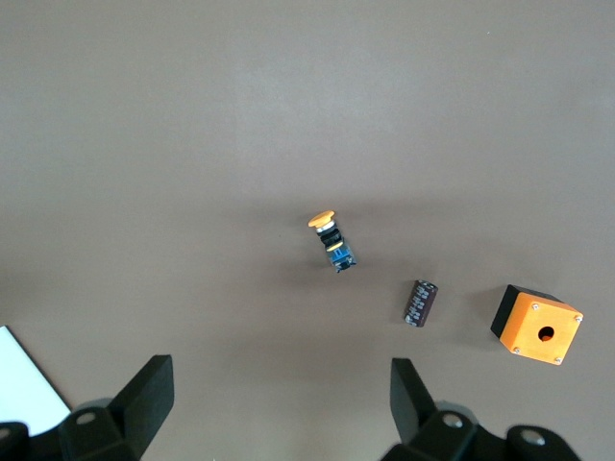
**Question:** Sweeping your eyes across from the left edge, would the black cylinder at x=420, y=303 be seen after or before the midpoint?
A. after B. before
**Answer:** A. after

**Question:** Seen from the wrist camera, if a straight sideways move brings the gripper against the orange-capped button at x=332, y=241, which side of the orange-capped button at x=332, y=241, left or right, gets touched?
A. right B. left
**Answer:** B. left

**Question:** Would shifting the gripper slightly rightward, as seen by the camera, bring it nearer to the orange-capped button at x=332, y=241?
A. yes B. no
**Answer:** A. yes

